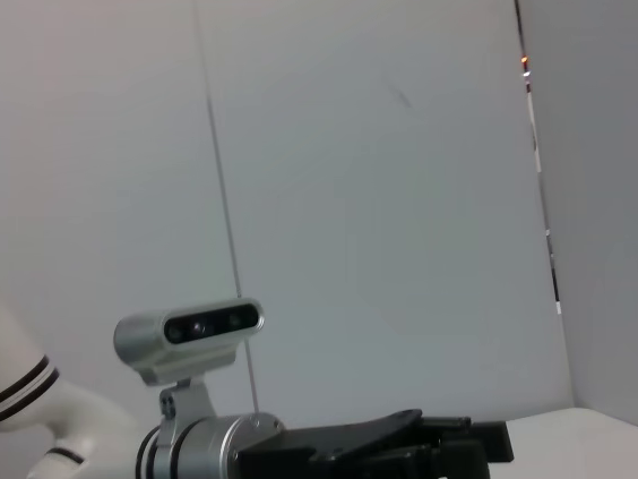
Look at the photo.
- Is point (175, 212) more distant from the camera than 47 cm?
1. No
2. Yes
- 2. Yes
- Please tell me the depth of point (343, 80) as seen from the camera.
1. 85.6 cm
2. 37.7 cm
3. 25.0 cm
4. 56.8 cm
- 1. 85.6 cm
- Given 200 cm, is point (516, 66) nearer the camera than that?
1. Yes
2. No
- 1. Yes
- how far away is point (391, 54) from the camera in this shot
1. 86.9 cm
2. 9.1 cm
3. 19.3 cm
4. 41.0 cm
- 1. 86.9 cm
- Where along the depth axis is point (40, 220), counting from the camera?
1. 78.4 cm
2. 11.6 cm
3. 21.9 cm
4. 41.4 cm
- 1. 78.4 cm
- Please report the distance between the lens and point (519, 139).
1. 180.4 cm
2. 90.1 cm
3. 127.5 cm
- 2. 90.1 cm
